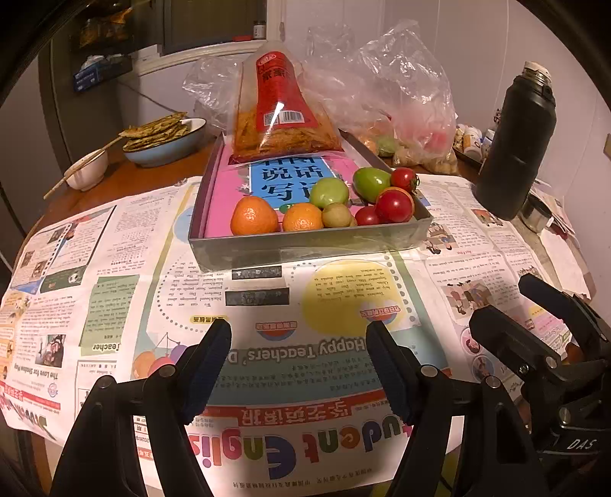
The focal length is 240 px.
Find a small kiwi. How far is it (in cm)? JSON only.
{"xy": [336, 215], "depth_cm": 18.9}
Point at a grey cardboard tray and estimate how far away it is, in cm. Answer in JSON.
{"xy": [306, 245], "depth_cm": 19.3}
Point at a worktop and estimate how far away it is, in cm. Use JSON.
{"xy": [115, 268], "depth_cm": 19.4}
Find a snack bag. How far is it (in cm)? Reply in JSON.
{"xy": [281, 111], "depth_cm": 29.6}
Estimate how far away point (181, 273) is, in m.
0.196
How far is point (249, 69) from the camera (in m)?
0.310
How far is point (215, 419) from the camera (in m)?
0.118
